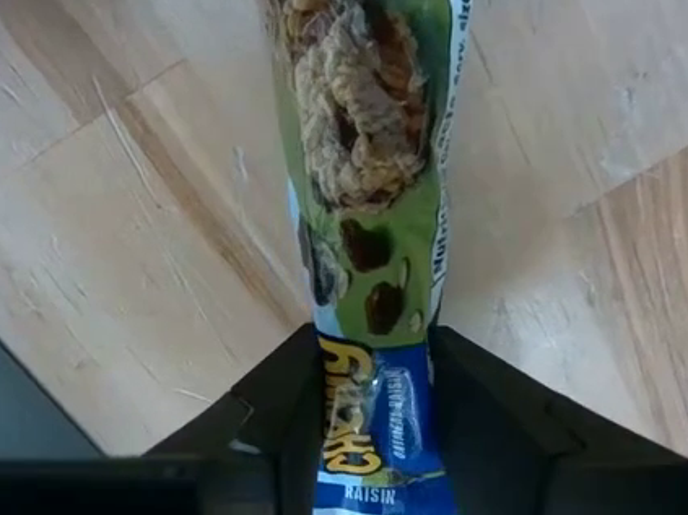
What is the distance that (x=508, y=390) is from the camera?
7.6 centimetres

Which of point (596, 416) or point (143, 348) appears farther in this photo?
point (143, 348)

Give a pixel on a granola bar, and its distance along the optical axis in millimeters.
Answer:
[365, 202], 81 millimeters

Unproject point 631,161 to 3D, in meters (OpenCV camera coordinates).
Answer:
(0.057, -0.019, 0.106)

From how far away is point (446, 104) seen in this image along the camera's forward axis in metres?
0.08

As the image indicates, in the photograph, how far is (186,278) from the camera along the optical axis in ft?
0.34

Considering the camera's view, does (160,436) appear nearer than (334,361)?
No

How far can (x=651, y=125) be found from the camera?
10.5 cm

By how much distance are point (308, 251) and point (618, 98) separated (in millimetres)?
68

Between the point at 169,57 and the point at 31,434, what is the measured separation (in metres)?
0.08

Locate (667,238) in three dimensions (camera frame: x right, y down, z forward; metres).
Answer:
(0.068, -0.004, 0.112)

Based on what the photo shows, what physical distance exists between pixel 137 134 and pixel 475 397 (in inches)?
2.87

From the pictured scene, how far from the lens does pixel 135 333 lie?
10.5 cm

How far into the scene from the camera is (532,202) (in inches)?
4.19

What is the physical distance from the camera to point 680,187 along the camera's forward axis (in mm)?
109

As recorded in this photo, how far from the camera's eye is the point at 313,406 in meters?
0.08

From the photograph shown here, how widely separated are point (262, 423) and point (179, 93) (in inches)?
2.37

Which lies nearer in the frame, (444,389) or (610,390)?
(444,389)
